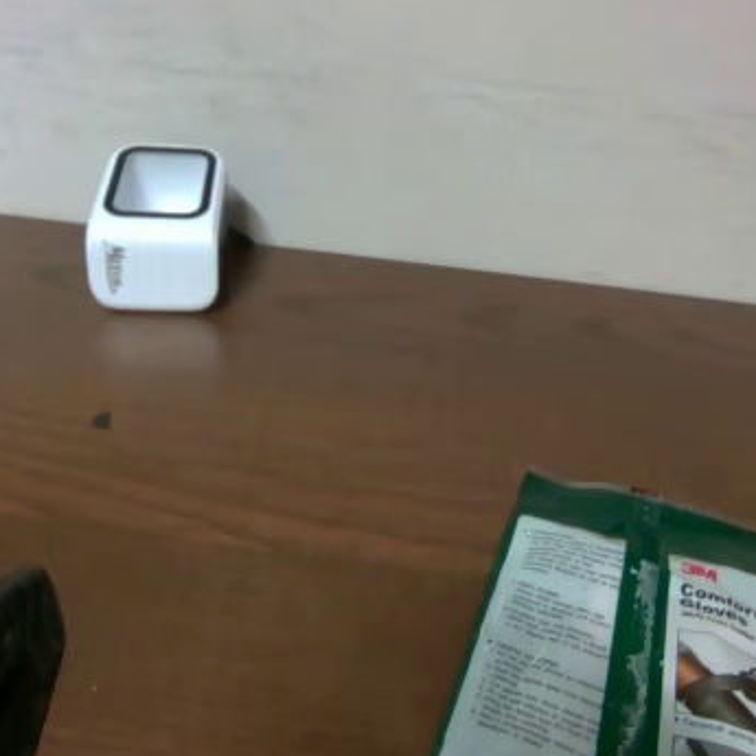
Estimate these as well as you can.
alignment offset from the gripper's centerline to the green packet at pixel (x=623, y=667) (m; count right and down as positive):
0.081, 0.143
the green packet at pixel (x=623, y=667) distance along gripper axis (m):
0.124
